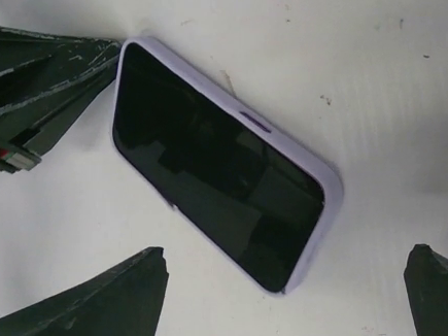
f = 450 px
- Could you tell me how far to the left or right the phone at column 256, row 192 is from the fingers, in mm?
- Left by 16 mm.
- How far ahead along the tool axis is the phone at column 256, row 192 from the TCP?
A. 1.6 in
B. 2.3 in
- B. 2.3 in
